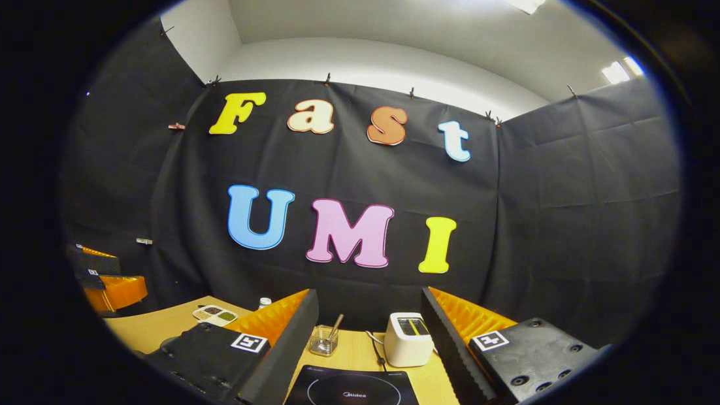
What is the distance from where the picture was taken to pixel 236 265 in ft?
2.689

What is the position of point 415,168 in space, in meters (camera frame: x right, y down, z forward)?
(0.275, -0.192, 0.998)

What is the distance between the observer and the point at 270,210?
879mm

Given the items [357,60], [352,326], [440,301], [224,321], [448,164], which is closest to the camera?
[440,301]

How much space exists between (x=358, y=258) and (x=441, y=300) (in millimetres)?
805

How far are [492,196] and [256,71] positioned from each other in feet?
5.903

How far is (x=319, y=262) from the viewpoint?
876 mm

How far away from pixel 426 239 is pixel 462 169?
0.477m

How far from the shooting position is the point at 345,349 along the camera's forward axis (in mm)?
579

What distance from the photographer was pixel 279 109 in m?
0.972

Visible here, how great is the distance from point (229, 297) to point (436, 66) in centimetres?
231.2

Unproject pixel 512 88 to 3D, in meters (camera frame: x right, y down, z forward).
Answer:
(1.560, -1.332, 1.409)

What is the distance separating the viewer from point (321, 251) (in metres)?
0.884

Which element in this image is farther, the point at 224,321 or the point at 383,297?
the point at 383,297

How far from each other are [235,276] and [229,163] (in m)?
0.619

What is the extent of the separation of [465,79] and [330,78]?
45.29 inches

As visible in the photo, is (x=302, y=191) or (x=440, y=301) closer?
(x=440, y=301)

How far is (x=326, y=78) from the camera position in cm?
116.1

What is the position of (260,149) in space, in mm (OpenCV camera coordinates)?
(-490, -288, 916)

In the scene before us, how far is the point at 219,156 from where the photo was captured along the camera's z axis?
2.823 ft

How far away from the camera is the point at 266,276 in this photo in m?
0.835

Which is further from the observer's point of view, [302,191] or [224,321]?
[302,191]

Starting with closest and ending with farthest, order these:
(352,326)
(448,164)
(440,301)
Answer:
(440,301) < (352,326) < (448,164)
